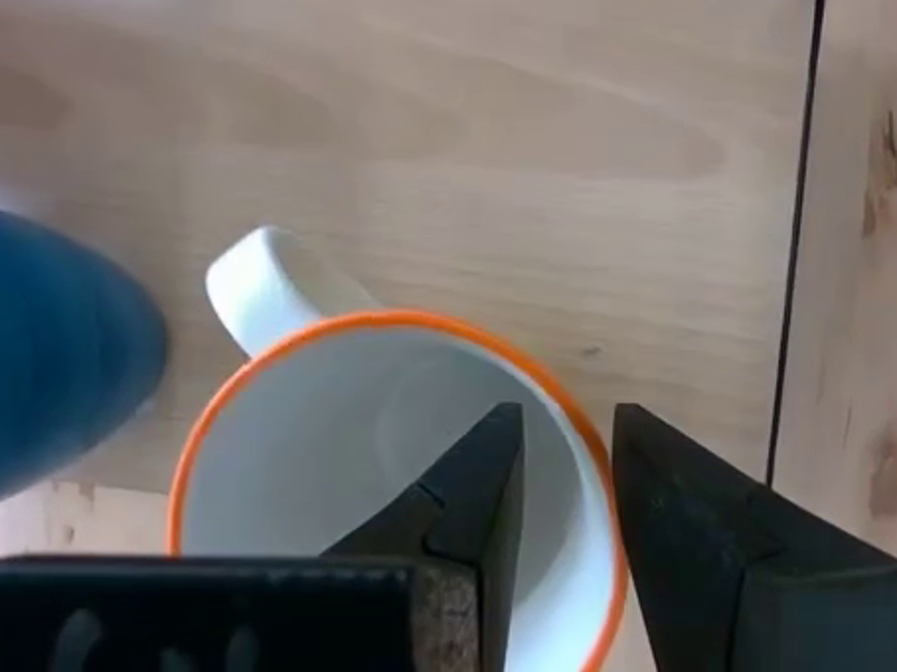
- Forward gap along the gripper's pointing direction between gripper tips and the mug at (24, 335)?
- 1.7 in
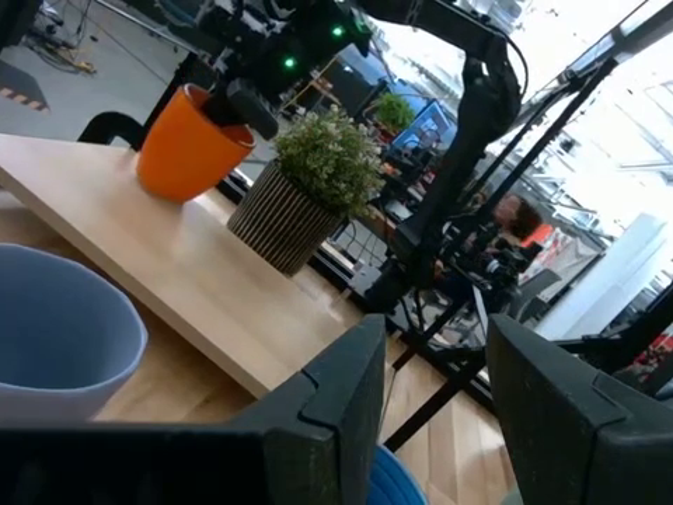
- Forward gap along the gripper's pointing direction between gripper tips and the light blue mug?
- 3.7 in
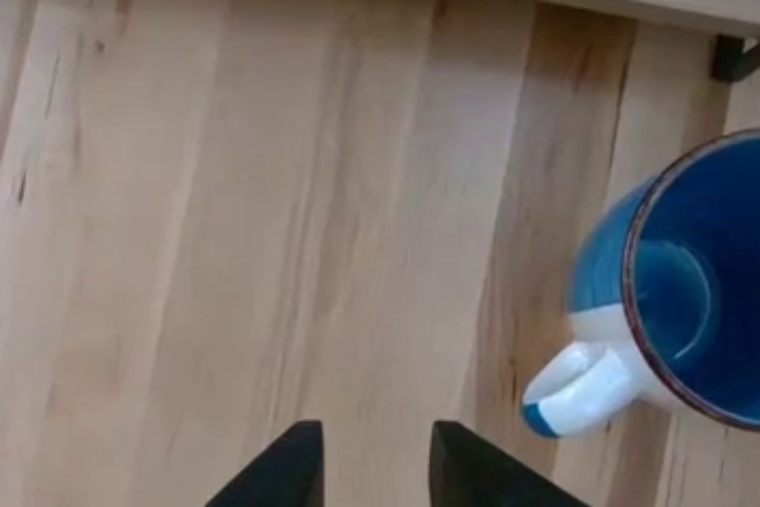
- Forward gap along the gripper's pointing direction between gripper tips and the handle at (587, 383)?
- 4.0 in
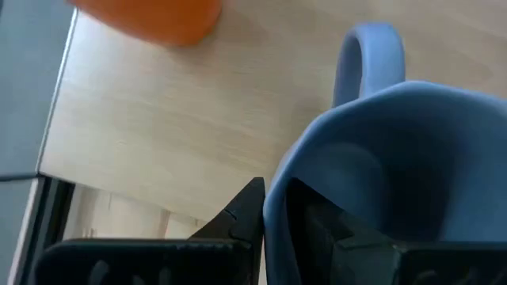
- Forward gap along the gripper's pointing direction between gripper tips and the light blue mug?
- 0.5 in
